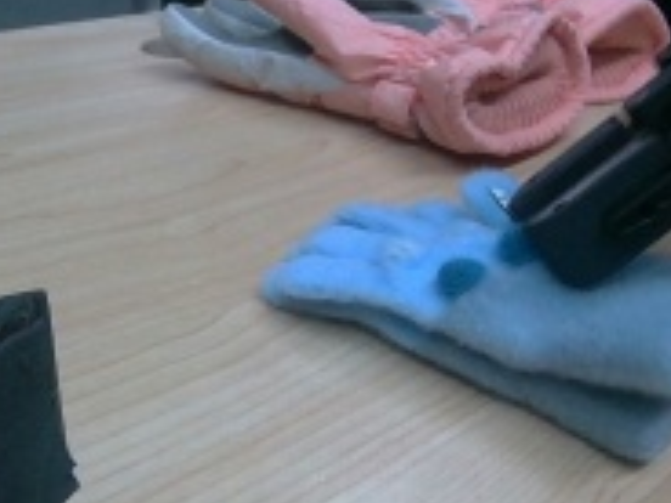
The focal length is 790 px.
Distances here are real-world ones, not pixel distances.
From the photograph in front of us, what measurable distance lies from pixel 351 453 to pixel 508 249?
2.70 inches

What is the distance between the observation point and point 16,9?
1.43 m

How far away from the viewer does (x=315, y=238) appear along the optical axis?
0.804 ft

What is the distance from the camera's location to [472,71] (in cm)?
30.9

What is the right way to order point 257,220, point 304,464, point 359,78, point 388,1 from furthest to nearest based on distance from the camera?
point 388,1
point 359,78
point 257,220
point 304,464

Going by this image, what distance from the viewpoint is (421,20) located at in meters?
0.38

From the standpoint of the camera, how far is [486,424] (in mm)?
192

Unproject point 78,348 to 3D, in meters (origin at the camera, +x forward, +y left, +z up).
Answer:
(0.215, 0.069, -0.026)

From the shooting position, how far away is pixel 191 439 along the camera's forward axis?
7.31 inches

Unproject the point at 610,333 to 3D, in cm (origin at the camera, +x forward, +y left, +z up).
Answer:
(18.2, -6.5, -1.9)

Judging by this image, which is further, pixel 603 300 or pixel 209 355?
pixel 209 355

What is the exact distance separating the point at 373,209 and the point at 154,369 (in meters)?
0.09

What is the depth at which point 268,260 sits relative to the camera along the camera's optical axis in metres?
0.26

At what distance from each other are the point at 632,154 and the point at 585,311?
0.04 m

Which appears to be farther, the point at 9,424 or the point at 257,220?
the point at 257,220

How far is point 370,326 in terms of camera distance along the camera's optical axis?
0.742 feet

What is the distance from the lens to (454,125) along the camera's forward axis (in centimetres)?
31.6

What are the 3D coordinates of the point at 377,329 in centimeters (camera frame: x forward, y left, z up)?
(22.2, -1.2, -2.2)

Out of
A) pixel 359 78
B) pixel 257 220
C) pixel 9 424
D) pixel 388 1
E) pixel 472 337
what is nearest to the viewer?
pixel 9 424

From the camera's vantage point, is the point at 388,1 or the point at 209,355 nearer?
the point at 209,355

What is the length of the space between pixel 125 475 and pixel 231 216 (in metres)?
0.13

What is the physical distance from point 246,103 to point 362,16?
7.1 cm
